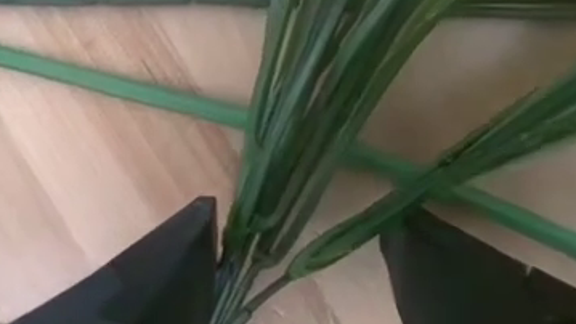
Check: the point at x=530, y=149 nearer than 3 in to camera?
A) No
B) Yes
A) No
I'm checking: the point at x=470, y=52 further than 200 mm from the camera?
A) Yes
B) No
B) No
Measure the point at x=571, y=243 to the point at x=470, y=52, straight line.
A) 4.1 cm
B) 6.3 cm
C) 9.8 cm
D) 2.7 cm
A) 4.1 cm
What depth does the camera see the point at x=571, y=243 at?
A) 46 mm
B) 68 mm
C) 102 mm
C) 102 mm
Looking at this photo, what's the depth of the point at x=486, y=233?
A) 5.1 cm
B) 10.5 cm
B) 10.5 cm
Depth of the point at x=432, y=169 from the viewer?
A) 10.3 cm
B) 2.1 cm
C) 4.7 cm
A) 10.3 cm
